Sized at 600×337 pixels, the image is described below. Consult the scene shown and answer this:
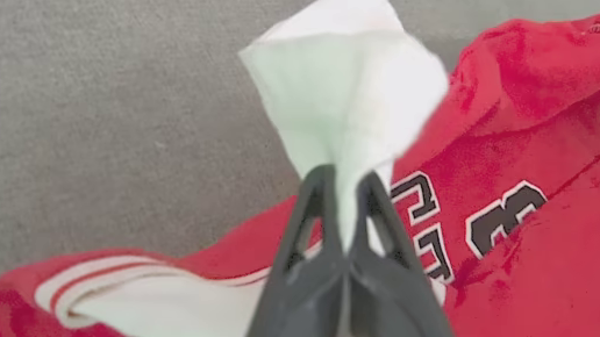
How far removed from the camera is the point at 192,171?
10.13 inches

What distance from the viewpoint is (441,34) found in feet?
1.217

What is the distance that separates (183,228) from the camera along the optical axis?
244mm

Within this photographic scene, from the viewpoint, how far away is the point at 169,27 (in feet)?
0.948

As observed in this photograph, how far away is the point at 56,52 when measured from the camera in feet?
0.850

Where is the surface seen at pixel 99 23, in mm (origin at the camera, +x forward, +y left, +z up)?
(275, 95, 70)

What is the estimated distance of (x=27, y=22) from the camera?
0.262m

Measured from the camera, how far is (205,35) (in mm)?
294

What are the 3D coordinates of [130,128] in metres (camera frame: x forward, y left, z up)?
(0.255, 0.073, 0.018)

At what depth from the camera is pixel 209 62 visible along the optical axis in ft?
0.942

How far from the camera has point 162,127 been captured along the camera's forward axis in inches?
10.28
